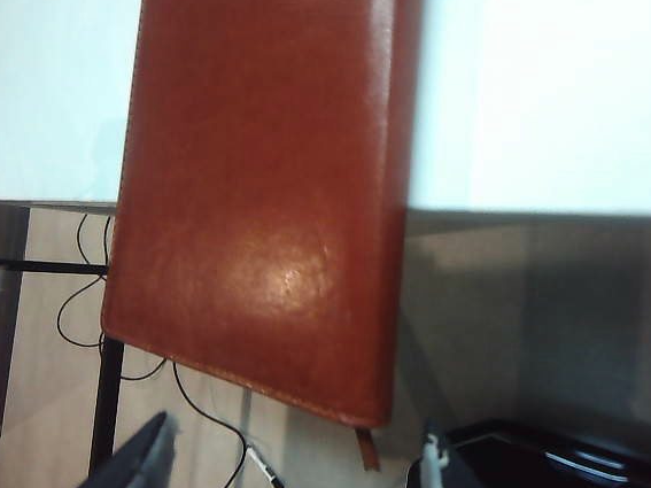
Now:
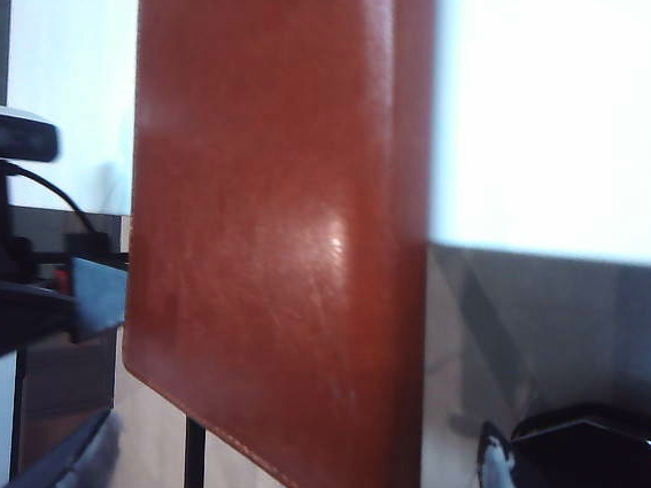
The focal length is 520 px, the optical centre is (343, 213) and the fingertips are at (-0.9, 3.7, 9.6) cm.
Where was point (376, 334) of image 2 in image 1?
[369, 269]
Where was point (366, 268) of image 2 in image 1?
[364, 219]
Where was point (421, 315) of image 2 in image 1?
[402, 260]
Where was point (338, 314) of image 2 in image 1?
[338, 256]
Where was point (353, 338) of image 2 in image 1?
[350, 271]
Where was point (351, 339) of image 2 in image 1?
[349, 271]
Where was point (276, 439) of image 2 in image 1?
[274, 366]
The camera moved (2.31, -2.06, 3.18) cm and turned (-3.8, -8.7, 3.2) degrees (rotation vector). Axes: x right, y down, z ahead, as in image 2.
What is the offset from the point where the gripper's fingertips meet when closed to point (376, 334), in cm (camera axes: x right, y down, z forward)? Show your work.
Match in image 1: (369, 269)
Lens distortion: small
With the camera's turn undone = (369, 269) rotated by (3.8, 8.7, -3.2) degrees = (451, 231)
Disparity in y = 231 − 334 = -103 px
Pixels from centre = 231 − 213 = 18 px
Depth = (focal length × move down − pixels from centre × move ahead) ÷ disparity = (520 × (-2.06) − 18 × 3.18) ÷ (-103) = (-1071.2 − 57.24) ÷ (-103) = -1128.44 ÷ (-103) = 11.0 cm
Right of the camera = (x − centre x) × depth ÷ focal length = (376 − 343) × 11.0 ÷ 520 = 0.7 cm
Down from the camera = (y − centre y) × depth ÷ focal length = (334 − 213) × 11.0 ÷ 520 = 2.6 cm
Offset = (right, down, depth) − fingertips = (0.7, 2.6, 11.0) − (-0.9, 3.7, 9.6) = (1.6, -1.1, 1.4) cm
Would the fingertips close on that exact spot? no
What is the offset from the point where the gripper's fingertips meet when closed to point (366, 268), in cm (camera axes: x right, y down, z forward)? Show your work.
Match in image 1: (364, 219)
Lens distortion: small
With the camera's turn undone = (364, 219) rotated by (3.8, 8.7, -3.2) degrees = (444, 181)
Disparity in y = 181 − 268 = -87 px
Pixels from centre = 181 − 213 = -32 px
Depth = (focal length × move down − pixels from centre × move ahead) ÷ disparity = (520 × (-2.06) − (-32) × 3.18) ÷ (-87) = (-1071.2 − (-101.76)) ÷ (-87) = -969.44 ÷ (-87) = 11.1 cm
Right of the camera = (x − centre x) × depth ÷ focal length = (366 − 343) × 11.1 ÷ 520 = 0.5 cm
Down from the camera = (y − centre y) × depth ÷ focal length = (268 − 213) × 11.1 ÷ 520 = 1.2 cm
Offset = (right, down, depth) − fingertips = (0.5, 1.2, 11.1) − (-0.9, 3.7, 9.6) = (1.4, -2.5, 1.5) cm
Would the fingertips close on that exact spot? no
